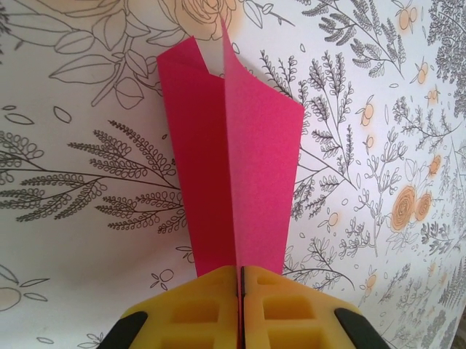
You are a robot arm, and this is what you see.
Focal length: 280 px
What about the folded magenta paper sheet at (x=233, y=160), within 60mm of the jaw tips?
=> Yep
